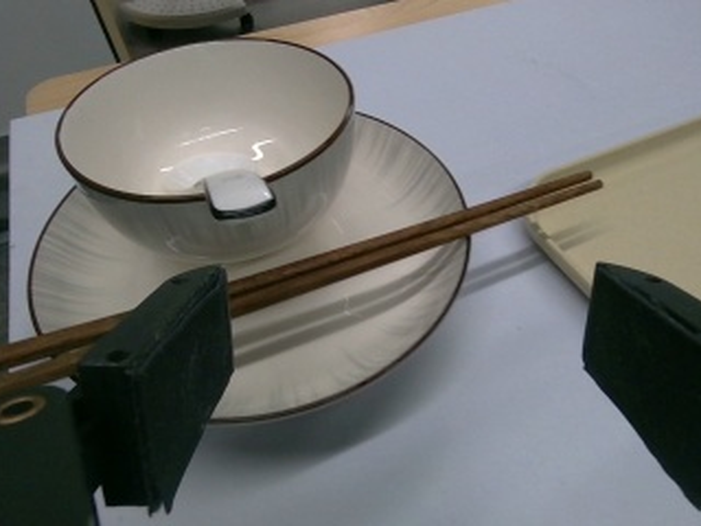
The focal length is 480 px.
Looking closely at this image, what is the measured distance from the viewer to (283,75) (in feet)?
0.73

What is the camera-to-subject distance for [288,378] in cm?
17.9

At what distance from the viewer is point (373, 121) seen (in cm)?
25.1

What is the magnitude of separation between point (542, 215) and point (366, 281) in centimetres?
10.0

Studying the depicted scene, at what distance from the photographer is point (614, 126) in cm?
29.2

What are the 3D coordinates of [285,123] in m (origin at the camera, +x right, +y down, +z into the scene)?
(-0.031, -0.068, 0.232)

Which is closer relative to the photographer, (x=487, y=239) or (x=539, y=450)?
(x=539, y=450)

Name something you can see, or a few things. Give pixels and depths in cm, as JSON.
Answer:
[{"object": "spoon", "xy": [237, 193], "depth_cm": 13.1}, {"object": "chopsticks", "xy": [355, 248], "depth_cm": 18.0}, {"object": "bowl", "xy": [213, 132], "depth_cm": 23.3}]

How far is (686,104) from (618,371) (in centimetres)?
30.9

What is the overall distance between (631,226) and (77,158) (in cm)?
24.9

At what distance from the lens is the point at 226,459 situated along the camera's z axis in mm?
171

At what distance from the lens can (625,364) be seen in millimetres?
80

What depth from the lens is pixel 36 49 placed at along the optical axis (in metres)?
1.10

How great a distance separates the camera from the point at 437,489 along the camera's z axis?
0.16 metres

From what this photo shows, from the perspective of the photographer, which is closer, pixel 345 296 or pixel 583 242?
pixel 345 296

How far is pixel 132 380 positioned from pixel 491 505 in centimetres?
13.9

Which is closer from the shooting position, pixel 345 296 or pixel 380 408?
pixel 380 408

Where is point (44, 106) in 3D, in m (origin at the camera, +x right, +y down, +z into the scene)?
(-0.236, -0.121, 0.369)
